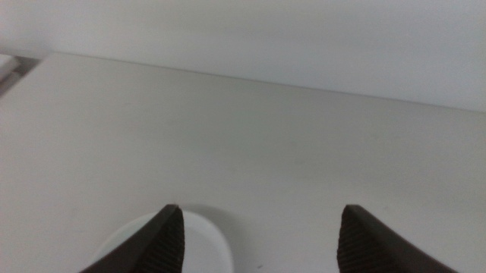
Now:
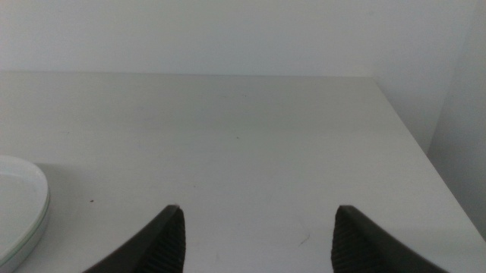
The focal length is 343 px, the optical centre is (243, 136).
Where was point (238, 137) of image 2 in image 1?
[387, 206]
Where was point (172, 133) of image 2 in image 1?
[323, 190]
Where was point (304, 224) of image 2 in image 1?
out of view
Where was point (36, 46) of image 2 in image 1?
[197, 58]
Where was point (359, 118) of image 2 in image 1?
out of view
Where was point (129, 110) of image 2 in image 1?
[281, 148]
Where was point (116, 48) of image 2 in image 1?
[268, 66]
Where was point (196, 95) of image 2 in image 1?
[344, 131]
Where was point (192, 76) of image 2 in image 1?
[339, 97]
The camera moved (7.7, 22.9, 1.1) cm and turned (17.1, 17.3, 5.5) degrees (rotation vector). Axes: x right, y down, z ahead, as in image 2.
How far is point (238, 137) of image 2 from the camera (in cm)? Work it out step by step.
Same point in image 1: (387, 206)
Lens distortion: small
Without the rotation = (387, 206) rotated by (-17.1, -17.3, -5.5) degrees = (295, 302)
Shift in y = 302 - 137 = 165 px
Pixels from centre = 302 - 136 = 166 px
Depth = (focal length * move down - pixels from centre * move ahead) / shift = (343 * 22.9 - 166 * 1.1) / 165 = (7854.7 - 182.6) / 165 = 7672.1 / 165 = 46.5 cm
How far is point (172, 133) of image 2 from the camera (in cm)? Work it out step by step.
Same point in image 1: (323, 190)
Lens distortion: small
Without the rotation = (323, 190) rotated by (-17.1, -17.3, -5.5) degrees = (230, 297)
Shift in y = 297 - 133 = 164 px
Pixels from centre = 297 - 136 = 161 px
Depth = (focal length * move down - pixels from centre * move ahead) / shift = (343 * 22.9 - 161 * 1.1) / 164 = (7854.7 - 177.1) / 164 = 7677.6 / 164 = 46.8 cm
